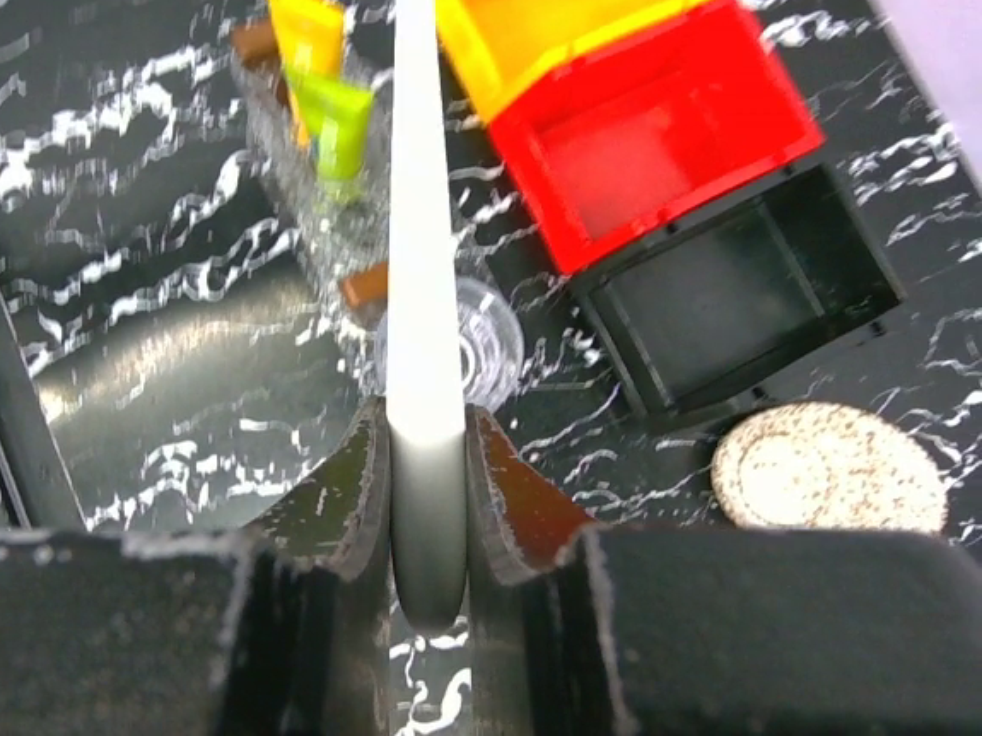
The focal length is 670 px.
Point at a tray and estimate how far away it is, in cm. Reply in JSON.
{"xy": [771, 279], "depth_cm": 49.1}
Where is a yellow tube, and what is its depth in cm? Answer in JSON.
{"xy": [308, 23], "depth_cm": 34.3}
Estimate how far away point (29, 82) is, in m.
0.482
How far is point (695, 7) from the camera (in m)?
0.437
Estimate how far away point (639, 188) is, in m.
0.497
